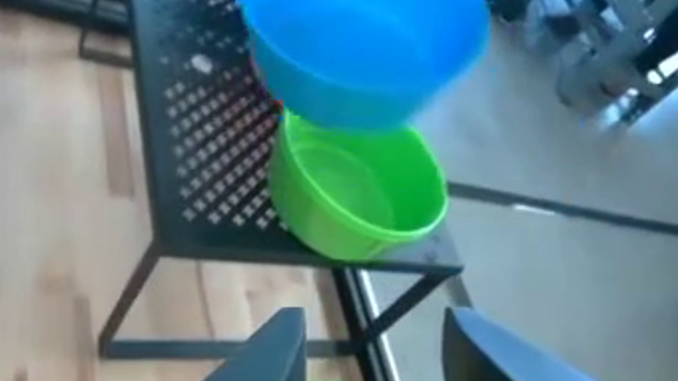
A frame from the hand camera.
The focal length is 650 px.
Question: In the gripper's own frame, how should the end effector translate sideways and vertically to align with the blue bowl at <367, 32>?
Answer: It's 1 cm right and 3 cm up in the gripper's frame.

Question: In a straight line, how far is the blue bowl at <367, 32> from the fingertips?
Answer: About 27 cm from the blue bowl at <367, 32>.

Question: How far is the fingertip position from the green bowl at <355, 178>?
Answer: Around 35 cm to the green bowl at <355, 178>.

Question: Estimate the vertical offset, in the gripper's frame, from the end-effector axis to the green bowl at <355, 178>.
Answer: Move 7 cm down.

